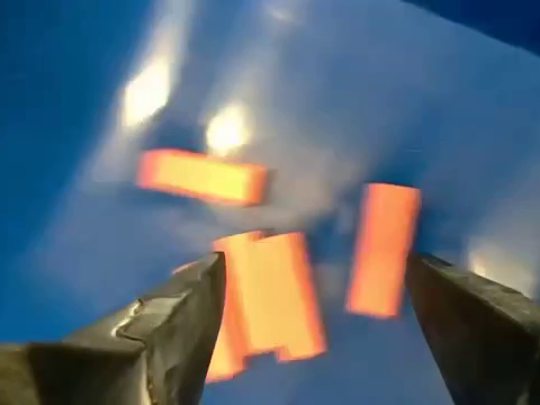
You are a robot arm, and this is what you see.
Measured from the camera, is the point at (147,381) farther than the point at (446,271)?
No.
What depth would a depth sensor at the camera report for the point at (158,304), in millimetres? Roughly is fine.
73 millimetres.
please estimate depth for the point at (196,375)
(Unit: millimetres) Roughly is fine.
81 millimetres.
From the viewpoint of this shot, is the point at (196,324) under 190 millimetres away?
Yes.
